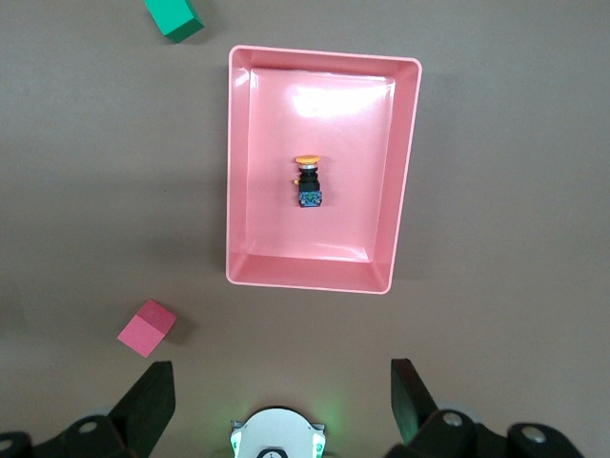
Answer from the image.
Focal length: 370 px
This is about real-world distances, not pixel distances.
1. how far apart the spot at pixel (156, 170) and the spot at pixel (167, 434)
Somewhere around 21.2 in.
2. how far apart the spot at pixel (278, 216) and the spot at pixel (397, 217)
Somewhere around 7.9 in.
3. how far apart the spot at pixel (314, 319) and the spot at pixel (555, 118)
Somewhere around 20.0 in.
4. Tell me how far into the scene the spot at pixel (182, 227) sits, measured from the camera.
Close to 24.6 in.
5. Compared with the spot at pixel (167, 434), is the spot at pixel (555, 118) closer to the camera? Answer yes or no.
Yes
